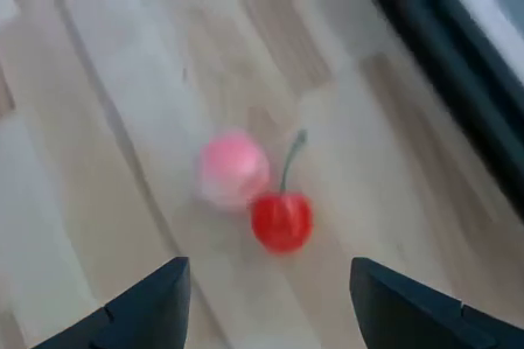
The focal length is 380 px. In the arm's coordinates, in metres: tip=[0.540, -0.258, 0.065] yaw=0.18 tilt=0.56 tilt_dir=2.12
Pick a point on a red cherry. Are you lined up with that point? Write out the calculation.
Red cherry: pixel (281, 210)
Where the gripper would land: (298, 271)
Offset right in the image ≈ -0.006 m
Offset up in the image ≈ 0.024 m
Image right, in the arm's axes = (cos(yaw), sin(yaw)) = (cos(0.18), sin(0.18)) = (0.984, 0.179)
Image up, in the arm's axes = (-sin(yaw), cos(yaw)) = (-0.179, 0.984)
Move = offset right × image right + offset up × image up = -0.006 × (0.984, 0.179) + 0.024 × (-0.179, 0.984) = (-0.010, 0.023) m
Goal = tip + move = (0.540, -0.258) + (-0.010, 0.023) = (0.530, -0.235) m
Length of the move = √((-0.010)² + 0.023²) = 0.025 m
Lined up (within 0.02 m)? 0.025 ≥ 0.02, so no
